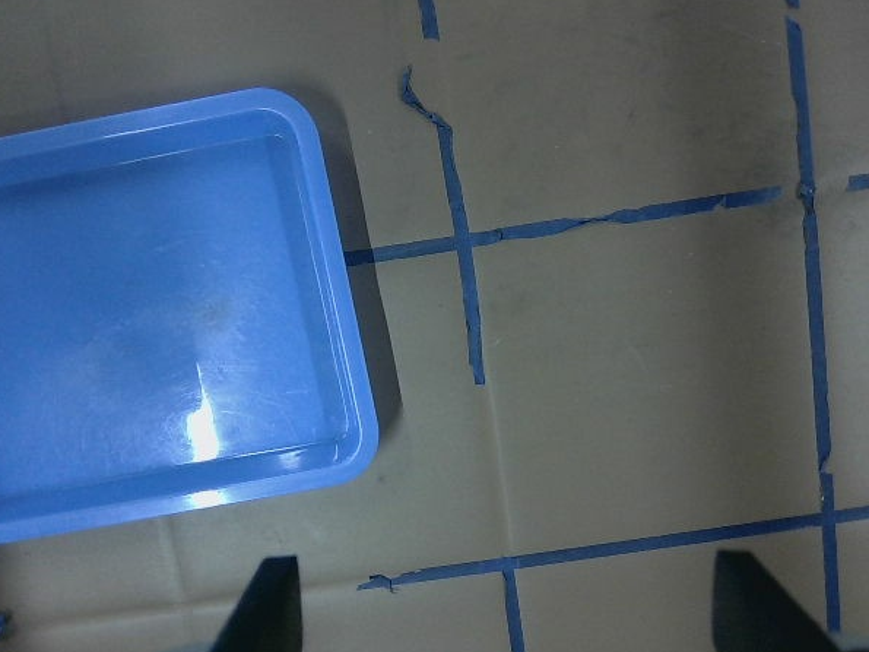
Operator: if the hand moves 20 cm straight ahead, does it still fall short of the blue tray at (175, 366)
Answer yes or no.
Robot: yes
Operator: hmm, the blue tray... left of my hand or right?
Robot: left
